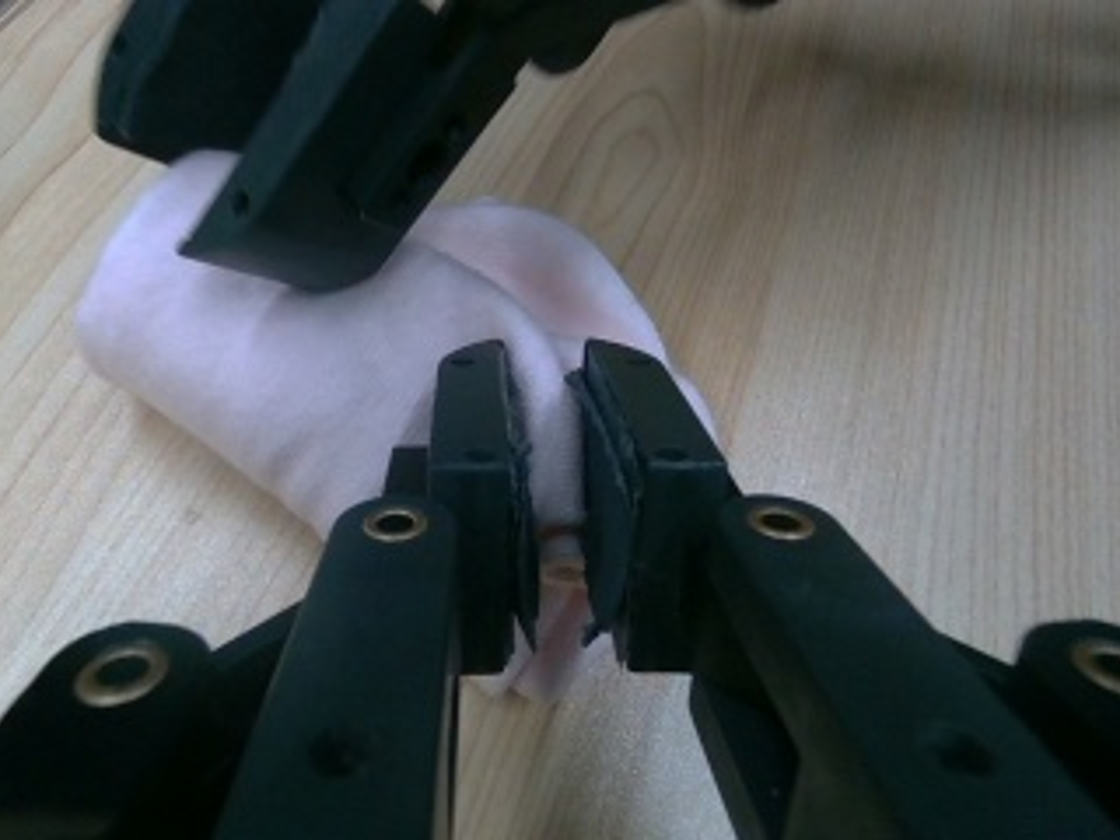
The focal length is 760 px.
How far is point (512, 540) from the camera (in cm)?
7.3
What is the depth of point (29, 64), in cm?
17.5
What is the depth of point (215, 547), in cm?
11.9
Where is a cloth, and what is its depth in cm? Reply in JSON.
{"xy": [285, 372], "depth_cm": 9.7}
